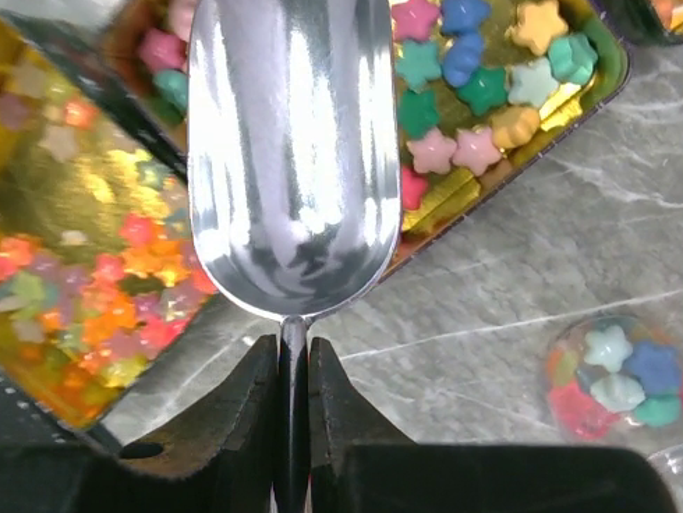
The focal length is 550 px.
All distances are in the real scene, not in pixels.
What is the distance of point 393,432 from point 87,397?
0.309 m

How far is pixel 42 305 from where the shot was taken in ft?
1.098

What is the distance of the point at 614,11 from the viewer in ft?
0.769

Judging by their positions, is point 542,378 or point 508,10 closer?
point 508,10

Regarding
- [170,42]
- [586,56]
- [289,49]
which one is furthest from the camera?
[170,42]

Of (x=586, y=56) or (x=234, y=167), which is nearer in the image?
(x=234, y=167)

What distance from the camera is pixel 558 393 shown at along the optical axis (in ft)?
0.977

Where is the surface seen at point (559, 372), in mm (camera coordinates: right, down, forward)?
(118, 63, 299)

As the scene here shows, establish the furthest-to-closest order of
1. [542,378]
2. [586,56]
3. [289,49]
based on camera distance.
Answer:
[542,378] > [586,56] > [289,49]

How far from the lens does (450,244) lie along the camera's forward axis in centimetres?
30.9

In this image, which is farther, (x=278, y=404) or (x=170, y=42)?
(x=170, y=42)

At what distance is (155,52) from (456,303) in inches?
8.30

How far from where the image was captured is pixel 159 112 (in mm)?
263

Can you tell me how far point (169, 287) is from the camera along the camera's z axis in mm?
325

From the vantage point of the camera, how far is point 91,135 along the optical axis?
0.304 metres

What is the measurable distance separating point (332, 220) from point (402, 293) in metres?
0.202

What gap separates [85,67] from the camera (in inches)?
10.47

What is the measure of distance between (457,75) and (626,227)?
0.402 ft

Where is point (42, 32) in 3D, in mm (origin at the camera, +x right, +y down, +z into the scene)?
(-144, -107, 259)

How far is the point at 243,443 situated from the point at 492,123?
23.4 centimetres

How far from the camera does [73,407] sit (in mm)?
321

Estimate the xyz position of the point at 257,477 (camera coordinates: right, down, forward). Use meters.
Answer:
(-0.014, 0.036, 0.087)

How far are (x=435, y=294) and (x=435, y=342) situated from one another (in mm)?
30
